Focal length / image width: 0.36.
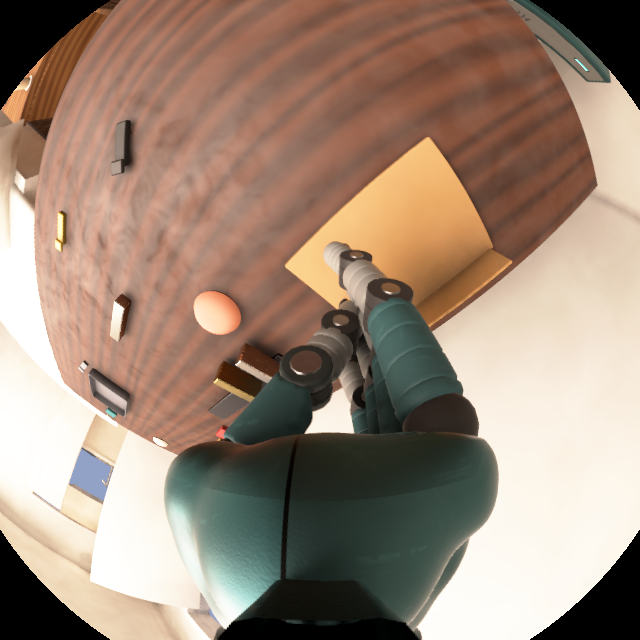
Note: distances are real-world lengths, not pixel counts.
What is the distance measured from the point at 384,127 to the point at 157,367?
1.329 ft

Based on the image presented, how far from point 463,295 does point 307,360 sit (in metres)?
0.15

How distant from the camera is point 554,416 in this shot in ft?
1.08

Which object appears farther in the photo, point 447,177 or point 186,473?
point 447,177

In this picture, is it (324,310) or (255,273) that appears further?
(324,310)

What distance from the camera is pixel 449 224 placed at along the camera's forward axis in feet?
0.53

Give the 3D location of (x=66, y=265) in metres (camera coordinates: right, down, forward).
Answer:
(-0.355, -0.076, 0.174)

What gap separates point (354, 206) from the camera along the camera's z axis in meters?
0.16

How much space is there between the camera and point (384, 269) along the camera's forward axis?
0.19m

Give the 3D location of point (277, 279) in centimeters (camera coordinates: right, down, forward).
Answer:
(-3.8, -3.7, 20.3)

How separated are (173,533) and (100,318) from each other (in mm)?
356

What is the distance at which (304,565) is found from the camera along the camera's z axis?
17 millimetres

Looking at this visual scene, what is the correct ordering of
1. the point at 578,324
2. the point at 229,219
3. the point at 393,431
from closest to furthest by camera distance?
1. the point at 393,431
2. the point at 229,219
3. the point at 578,324

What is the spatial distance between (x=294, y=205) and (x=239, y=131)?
0.08 metres

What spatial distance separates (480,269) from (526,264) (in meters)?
0.79

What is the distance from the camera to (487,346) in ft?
2.01

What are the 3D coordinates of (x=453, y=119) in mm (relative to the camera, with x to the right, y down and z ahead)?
(104, -156, 109)

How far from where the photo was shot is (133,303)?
0.713 feet

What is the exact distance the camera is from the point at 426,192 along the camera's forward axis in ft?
0.48

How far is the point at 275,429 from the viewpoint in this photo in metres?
0.07

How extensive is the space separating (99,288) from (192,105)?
247 millimetres

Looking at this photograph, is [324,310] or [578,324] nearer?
[324,310]

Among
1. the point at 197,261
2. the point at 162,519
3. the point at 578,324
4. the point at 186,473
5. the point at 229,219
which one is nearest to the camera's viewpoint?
the point at 186,473
